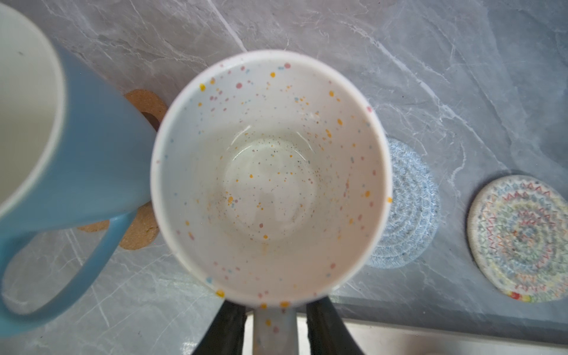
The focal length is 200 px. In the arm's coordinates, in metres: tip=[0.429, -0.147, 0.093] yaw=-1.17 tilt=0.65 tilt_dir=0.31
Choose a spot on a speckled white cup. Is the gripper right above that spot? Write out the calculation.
Speckled white cup: pixel (270, 178)
Spot straight below the gripper: (275, 289)
Error right in the image: about 0.000 m
Error up in the image: about 0.059 m
Image right, in the arm's axes = (cos(yaw), sin(yaw)) = (cos(-1.17), sin(-1.17)) = (0.390, -0.921)
Image up, in the arm's axes = (-sin(yaw), cos(yaw)) = (0.921, 0.390)
Move = error right * image right + error up * image up = 0.000 * (0.390, -0.921) + 0.059 * (0.921, 0.390) = (0.054, 0.023) m
New position = tip + move = (0.429, -0.147) + (0.054, 0.023) = (0.483, -0.124) m
Distance to move = sqrt(0.054^2 + 0.023^2) = 0.059 m
Lined up (within 0.02 m)? 0.059 >= 0.02, so no
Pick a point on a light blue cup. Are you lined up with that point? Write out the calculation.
Light blue cup: pixel (92, 172)
Spot straight below the gripper: (275, 289)
Error right in the image: about -0.076 m
Error up in the image: about 0.049 m
Image right, in the arm's axes = (cos(yaw), sin(yaw)) = (cos(-1.17), sin(-1.17)) = (0.390, -0.921)
Image up, in the arm's axes = (-sin(yaw), cos(yaw)) = (0.921, 0.390)
Move = error right * image right + error up * image up = -0.076 * (0.390, -0.921) + 0.049 * (0.921, 0.390) = (0.015, 0.089) m
New position = tip + move = (0.429, -0.147) + (0.015, 0.089) = (0.444, -0.058) m
Distance to move = sqrt(0.015^2 + 0.089^2) = 0.090 m
Lined up (within 0.02 m)? 0.090 >= 0.02, so no
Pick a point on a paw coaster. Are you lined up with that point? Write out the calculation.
Paw coaster: pixel (144, 101)
Spot straight below the gripper: (275, 289)
Error right in the image: about -0.112 m
Error up in the image: about 0.126 m
Image right, in the arm's axes = (cos(yaw), sin(yaw)) = (cos(-1.17), sin(-1.17)) = (0.390, -0.921)
Image up, in the arm's axes = (-sin(yaw), cos(yaw)) = (0.921, 0.390)
Move = error right * image right + error up * image up = -0.112 * (0.390, -0.921) + 0.126 * (0.921, 0.390) = (0.072, 0.152) m
New position = tip + move = (0.429, -0.147) + (0.072, 0.152) = (0.501, 0.005) m
Distance to move = sqrt(0.072^2 + 0.152^2) = 0.168 m
Lined up (within 0.02 m)? 0.168 >= 0.02, so no
